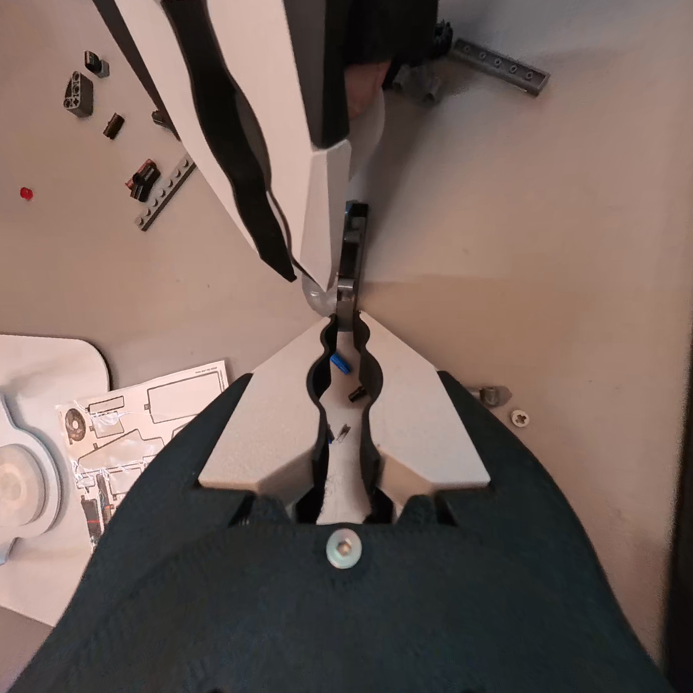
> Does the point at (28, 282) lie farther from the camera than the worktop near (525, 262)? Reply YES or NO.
YES.
